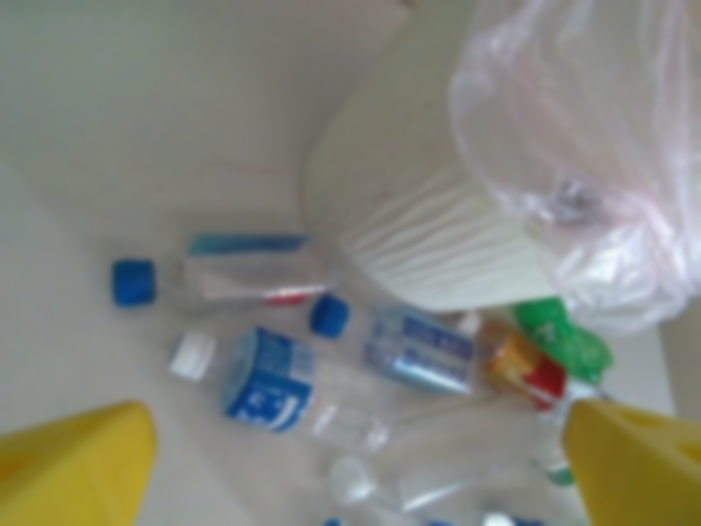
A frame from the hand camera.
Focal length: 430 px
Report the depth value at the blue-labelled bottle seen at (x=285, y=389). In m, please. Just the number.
0.278

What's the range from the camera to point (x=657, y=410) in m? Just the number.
0.606

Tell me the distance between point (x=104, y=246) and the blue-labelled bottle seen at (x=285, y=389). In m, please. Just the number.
0.163

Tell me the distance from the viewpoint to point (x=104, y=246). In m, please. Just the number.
0.302

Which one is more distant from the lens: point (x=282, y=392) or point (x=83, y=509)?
point (x=282, y=392)

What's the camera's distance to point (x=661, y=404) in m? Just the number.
0.615

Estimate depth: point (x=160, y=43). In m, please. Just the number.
0.365

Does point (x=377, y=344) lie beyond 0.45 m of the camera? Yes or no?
No

